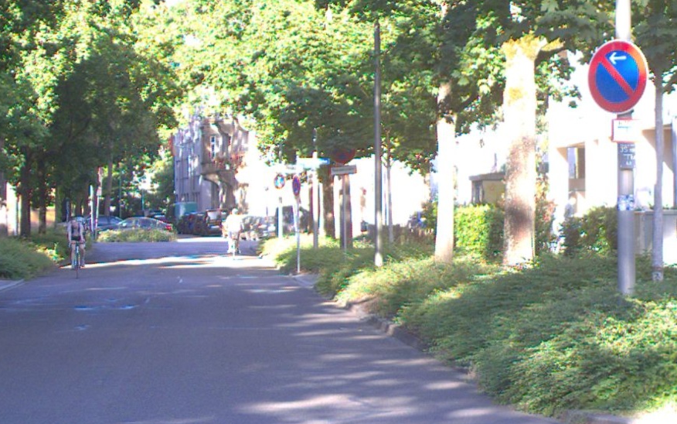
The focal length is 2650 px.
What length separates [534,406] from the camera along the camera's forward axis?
65.6 ft

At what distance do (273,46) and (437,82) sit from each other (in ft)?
68.1

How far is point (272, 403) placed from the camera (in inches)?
792

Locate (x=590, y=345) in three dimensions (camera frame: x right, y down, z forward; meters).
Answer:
(1.92, 1.01, 20.18)

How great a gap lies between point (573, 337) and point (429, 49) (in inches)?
999

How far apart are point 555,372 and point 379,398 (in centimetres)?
150

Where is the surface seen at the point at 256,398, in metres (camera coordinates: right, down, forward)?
(-0.62, 1.42, 20.28)

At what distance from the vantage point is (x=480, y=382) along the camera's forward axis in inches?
884

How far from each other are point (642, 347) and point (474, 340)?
7.38m

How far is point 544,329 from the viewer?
22570 mm

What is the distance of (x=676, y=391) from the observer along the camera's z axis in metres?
19.5

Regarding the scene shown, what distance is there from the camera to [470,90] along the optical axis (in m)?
46.7

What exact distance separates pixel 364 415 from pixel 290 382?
3.63 meters

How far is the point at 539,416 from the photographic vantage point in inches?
739

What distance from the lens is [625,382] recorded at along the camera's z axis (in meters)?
19.6

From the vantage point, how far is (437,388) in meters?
21.9

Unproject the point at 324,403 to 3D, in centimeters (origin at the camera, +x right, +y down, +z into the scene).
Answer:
(-10, 144, 2006)
